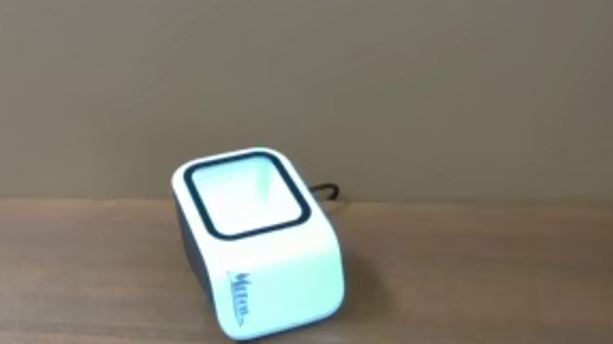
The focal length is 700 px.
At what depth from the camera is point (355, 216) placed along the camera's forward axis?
609 mm

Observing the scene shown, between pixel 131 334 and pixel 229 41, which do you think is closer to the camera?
pixel 131 334

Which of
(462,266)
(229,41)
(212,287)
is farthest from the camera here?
(229,41)

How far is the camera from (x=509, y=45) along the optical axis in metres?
0.567

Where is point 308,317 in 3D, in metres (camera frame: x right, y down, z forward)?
(0.001, 0.096, 0.454)

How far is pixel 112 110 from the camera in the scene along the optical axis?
0.650 metres

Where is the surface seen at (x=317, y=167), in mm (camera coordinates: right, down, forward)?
(8, -3, 638)

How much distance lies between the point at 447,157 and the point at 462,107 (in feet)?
0.148

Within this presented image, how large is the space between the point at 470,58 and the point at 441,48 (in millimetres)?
26

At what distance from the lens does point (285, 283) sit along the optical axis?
1.448 feet

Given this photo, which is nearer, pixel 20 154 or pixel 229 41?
pixel 229 41

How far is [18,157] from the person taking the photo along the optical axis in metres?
0.690

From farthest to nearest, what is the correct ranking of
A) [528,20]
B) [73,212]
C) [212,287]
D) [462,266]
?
[73,212]
[528,20]
[462,266]
[212,287]

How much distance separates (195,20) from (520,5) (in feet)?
0.866

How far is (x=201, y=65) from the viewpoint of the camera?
2.027 feet

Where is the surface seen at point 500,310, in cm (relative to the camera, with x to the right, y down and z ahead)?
(12.7, 9.2, 46.0)

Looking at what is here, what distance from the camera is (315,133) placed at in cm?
62.5

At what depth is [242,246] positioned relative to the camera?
437 millimetres

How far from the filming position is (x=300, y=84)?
61.0cm

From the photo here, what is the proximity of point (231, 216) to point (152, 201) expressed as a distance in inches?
9.19

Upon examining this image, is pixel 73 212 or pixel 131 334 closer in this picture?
pixel 131 334

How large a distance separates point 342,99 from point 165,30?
166mm
